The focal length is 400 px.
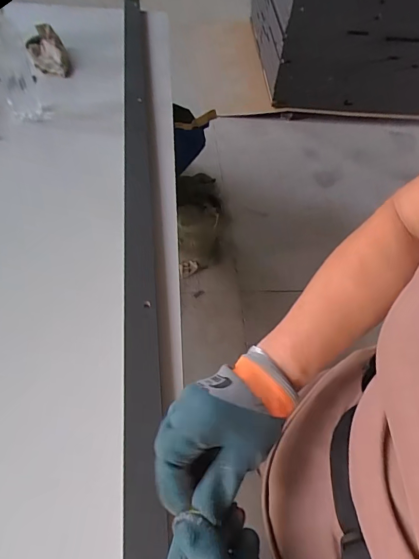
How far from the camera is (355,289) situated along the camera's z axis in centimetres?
36.5

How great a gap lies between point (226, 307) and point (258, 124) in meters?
1.29

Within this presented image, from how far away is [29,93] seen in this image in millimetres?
839

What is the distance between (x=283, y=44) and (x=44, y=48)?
1449 mm

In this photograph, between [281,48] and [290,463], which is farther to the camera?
[281,48]

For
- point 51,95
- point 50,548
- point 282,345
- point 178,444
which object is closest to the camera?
point 178,444

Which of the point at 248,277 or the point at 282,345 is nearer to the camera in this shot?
the point at 282,345

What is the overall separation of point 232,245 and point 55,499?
1.09 metres

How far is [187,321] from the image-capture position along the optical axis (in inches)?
57.35

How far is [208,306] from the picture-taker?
1525 mm

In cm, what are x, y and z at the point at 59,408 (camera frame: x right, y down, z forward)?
(-31.0, 26.8, 82.8)

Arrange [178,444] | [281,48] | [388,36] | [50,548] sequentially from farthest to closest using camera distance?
[388,36] → [281,48] → [50,548] → [178,444]

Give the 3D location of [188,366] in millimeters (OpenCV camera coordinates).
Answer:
(-70, 294, 1346)

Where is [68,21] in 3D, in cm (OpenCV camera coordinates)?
(-33.8, -62.0, 96.0)

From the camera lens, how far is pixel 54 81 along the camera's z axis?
927 millimetres

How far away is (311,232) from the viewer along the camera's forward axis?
2.01m

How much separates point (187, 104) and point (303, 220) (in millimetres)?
807

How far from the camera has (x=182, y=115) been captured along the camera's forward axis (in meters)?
1.21

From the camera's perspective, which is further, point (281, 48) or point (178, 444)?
point (281, 48)

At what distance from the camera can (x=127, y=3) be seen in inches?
42.06

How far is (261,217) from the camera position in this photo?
5.805 ft

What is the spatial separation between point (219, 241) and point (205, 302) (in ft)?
0.84

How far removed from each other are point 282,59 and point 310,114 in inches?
17.04
